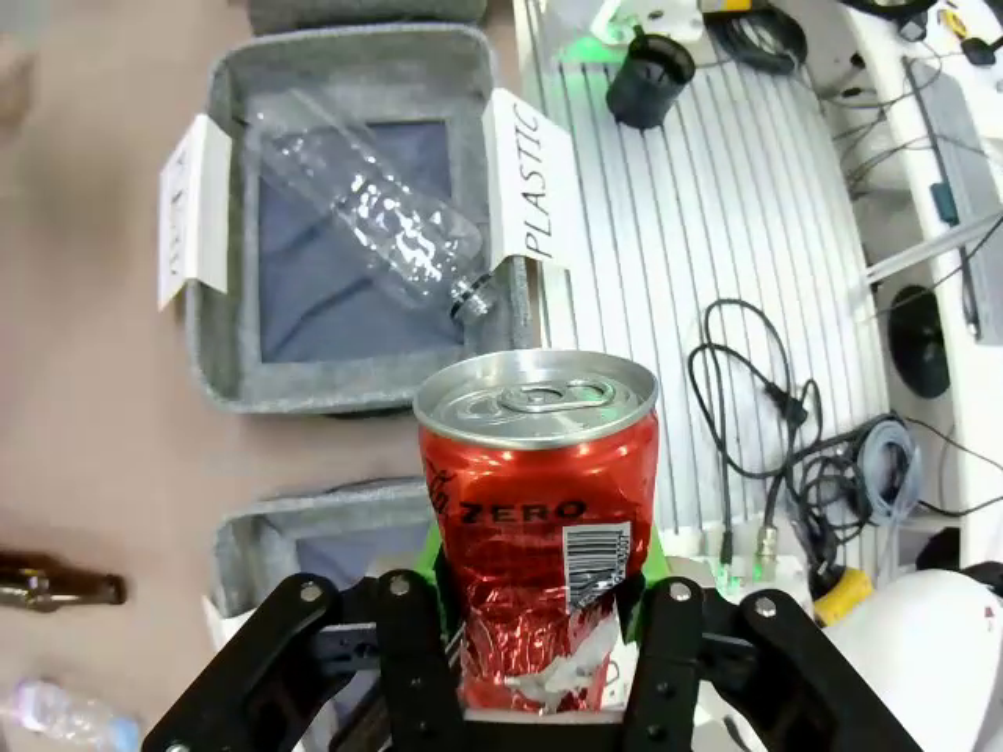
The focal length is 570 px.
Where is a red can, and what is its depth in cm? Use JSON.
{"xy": [538, 437], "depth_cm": 10.2}
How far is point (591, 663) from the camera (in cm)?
11.6
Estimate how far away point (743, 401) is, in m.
0.445
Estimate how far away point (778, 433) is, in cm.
44.5
